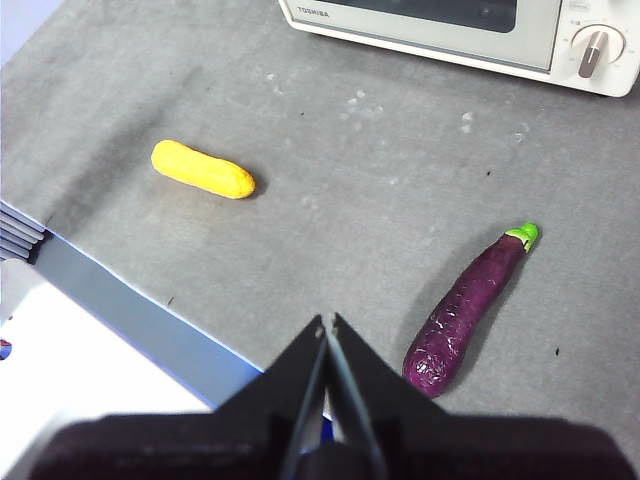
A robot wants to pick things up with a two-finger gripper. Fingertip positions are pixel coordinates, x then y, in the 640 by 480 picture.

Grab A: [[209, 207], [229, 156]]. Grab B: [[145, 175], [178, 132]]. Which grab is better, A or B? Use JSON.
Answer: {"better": "A", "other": "slips"}

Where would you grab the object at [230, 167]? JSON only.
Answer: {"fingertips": [[195, 198], [221, 157]]}

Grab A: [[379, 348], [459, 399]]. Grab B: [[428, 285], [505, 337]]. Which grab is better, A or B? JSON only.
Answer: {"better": "B", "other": "off_balance"}

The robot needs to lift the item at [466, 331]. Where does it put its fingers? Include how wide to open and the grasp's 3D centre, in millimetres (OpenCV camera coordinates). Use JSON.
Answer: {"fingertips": [[442, 284], [505, 317]], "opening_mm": 54, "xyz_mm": [116, 49, 362]}

